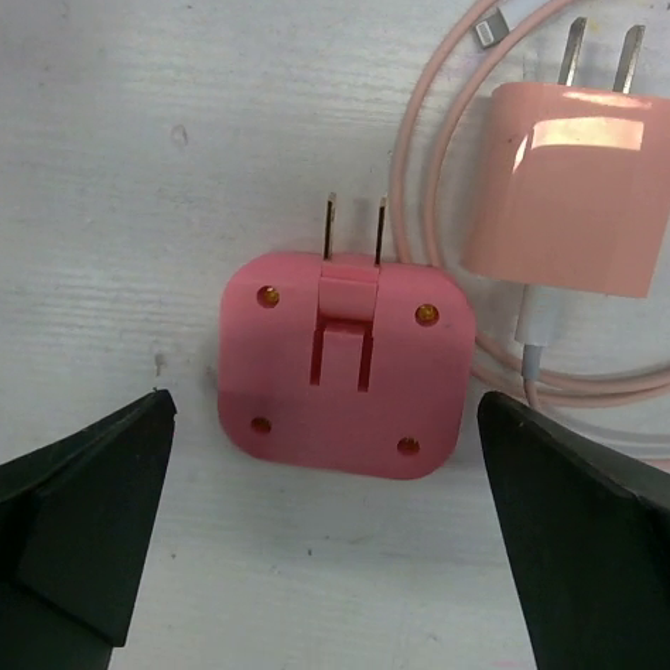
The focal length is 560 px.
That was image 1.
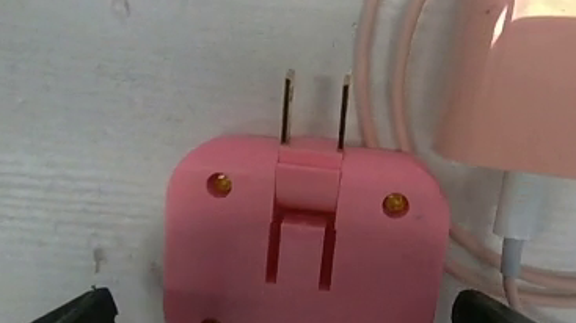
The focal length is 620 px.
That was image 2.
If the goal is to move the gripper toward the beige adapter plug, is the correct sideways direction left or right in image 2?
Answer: right
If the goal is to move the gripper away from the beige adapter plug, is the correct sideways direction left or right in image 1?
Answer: left
